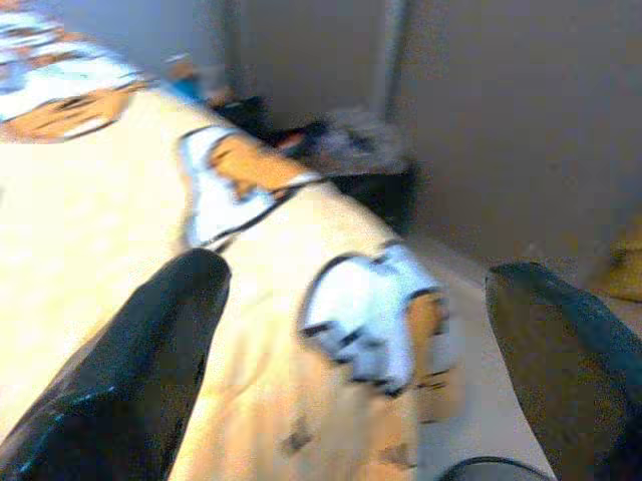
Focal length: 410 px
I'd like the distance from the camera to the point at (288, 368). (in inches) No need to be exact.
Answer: 11
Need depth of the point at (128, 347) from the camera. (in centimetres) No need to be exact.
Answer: 6
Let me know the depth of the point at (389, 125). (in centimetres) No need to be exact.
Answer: 106
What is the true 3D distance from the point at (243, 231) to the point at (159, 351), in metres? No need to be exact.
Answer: 0.30
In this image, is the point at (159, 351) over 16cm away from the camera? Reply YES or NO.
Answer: NO
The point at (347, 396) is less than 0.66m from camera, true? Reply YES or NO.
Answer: YES
